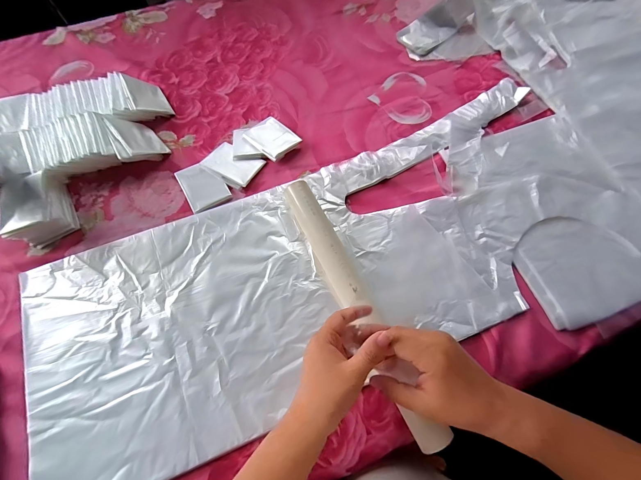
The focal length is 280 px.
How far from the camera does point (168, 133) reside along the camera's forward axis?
19.05 inches

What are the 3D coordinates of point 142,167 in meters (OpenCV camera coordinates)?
(-0.290, -0.119, 0.457)

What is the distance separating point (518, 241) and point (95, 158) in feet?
2.086

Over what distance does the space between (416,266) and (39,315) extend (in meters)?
0.504

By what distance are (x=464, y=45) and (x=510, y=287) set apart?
50.1 centimetres

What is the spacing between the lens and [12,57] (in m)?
0.545

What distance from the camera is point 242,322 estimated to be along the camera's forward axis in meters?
0.371

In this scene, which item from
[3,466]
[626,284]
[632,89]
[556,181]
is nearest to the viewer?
[3,466]

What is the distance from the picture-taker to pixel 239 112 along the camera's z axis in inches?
20.05

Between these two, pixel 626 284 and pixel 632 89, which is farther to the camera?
pixel 632 89

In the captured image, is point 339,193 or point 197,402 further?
point 339,193

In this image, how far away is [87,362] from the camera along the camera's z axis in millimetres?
347

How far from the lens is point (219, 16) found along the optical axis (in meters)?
0.597

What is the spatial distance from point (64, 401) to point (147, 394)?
96mm

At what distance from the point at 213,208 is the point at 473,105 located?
0.486m

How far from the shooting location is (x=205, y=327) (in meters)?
0.365

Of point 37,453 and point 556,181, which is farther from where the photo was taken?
point 556,181

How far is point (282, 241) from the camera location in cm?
41.2

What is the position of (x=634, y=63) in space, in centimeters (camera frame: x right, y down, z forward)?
(57.9, -32.5, 51.6)

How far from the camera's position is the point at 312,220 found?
15.25 inches

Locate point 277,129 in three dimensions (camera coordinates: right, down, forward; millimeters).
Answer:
(-73, -187, 475)

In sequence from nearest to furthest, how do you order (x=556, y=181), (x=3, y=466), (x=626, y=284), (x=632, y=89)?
1. (x=3, y=466)
2. (x=626, y=284)
3. (x=556, y=181)
4. (x=632, y=89)

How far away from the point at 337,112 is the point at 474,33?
349 mm
